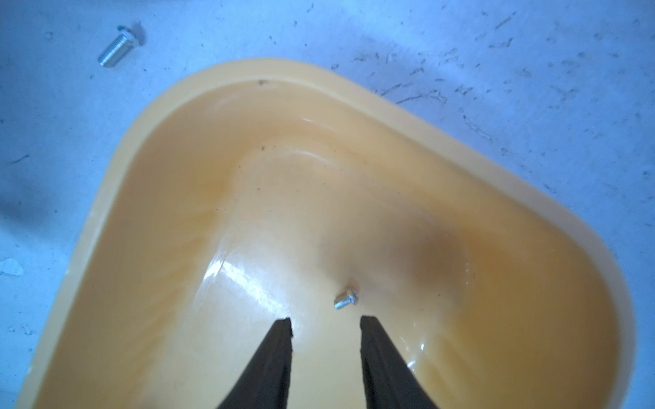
<question>How far does the camera sit from point column 187, row 321? Tell me briefly.</question>
<answer>Point column 187, row 321 sits about 0.14 m away.</answer>
<question>Check whether the distance from the camera to point column 312, row 364 exceeds 0.3 m. Return a boolean.</question>
<answer>False</answer>
<question>In this picture, how far from the camera is point column 391, row 204? Tell me briefly.</question>
<answer>About 0.13 m.</answer>
<question>what is distance of point column 63, row 52 to the camera
Tell me briefly.</question>
<answer>Around 0.13 m.</answer>
<question>Measure the straight-line distance from point column 63, row 52 to point column 391, row 204. Tell me briefly.</question>
<answer>Best guess: 0.20 m.</answer>
<question>Work out how far point column 254, row 200 is from the camera's viewpoint. Tell me briefly.</question>
<answer>The camera is 0.13 m from point column 254, row 200.</answer>
